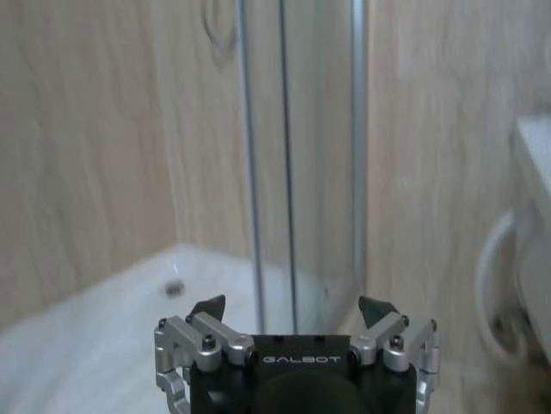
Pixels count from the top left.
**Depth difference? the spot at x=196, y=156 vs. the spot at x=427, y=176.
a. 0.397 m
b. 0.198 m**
a

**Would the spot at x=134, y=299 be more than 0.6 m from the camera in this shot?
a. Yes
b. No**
a

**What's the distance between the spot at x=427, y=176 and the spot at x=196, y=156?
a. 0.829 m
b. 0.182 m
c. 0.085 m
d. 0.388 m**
a

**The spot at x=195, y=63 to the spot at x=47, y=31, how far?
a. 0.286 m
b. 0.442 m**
b

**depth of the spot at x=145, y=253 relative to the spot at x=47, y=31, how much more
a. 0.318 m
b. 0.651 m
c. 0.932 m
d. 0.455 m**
a

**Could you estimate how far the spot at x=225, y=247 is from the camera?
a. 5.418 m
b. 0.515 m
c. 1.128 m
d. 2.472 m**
c

